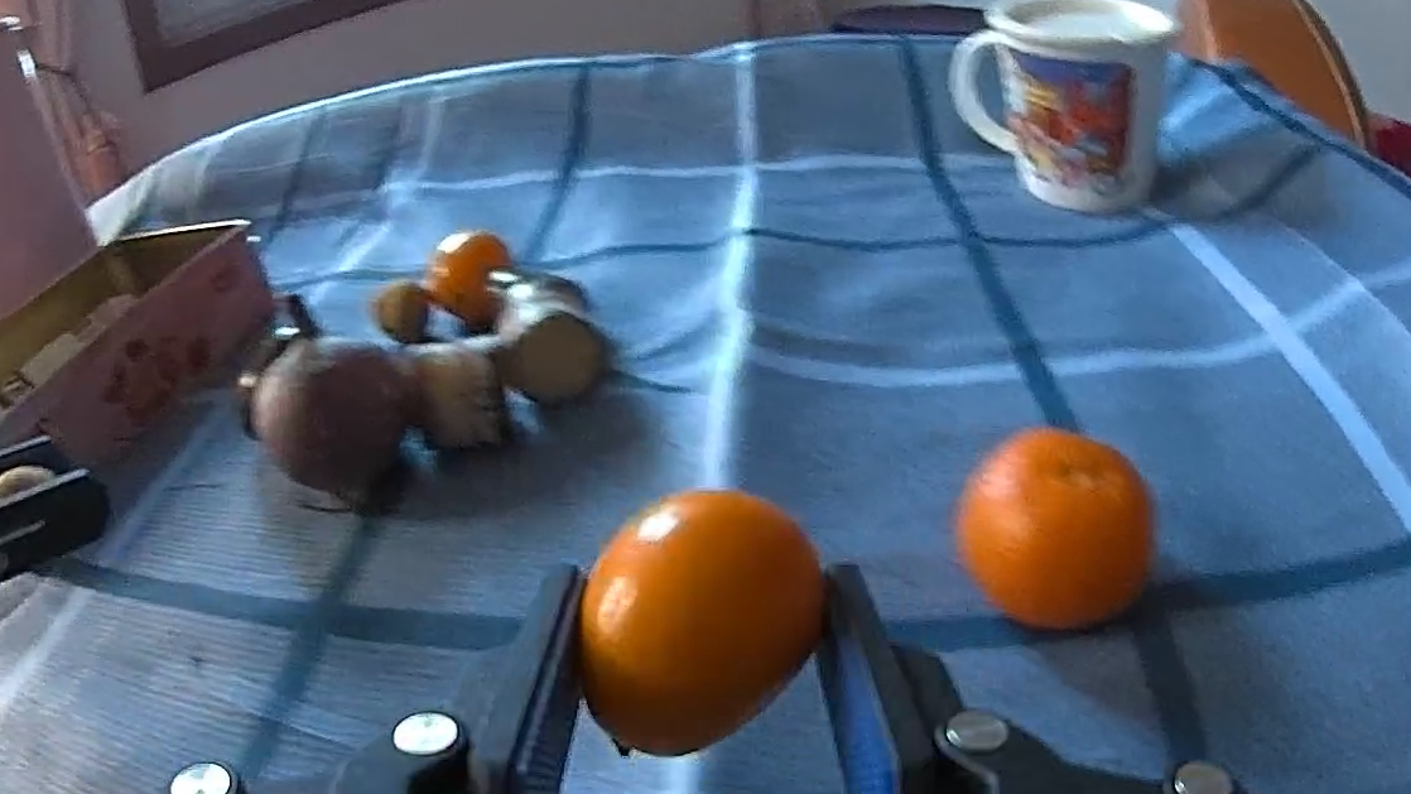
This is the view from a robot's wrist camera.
Find the printed mug in the camera frame (x right, y down, z forward) and report its coordinates in cm.
(17.5, -15.0, 29.6)
